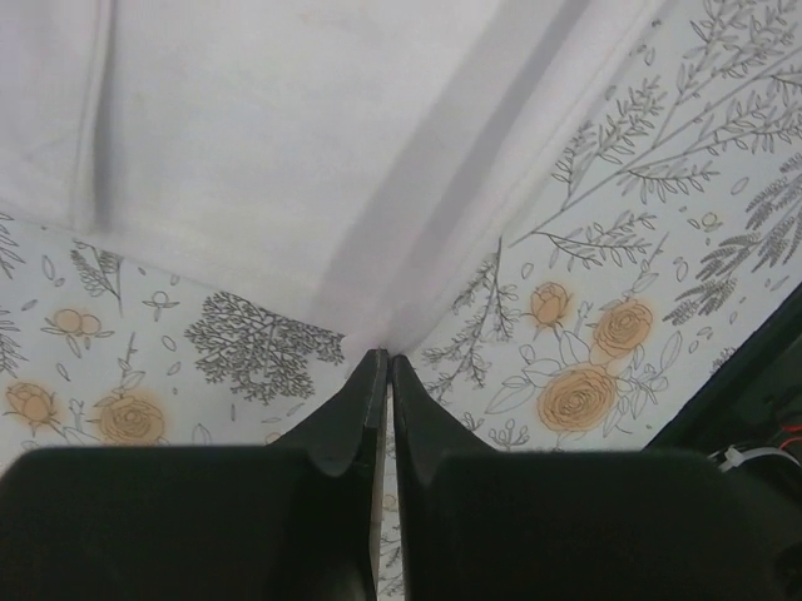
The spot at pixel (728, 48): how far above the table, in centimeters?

0.0 cm.

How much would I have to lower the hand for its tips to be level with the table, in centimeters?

5.4 cm.

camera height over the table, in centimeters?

18.0 cm.

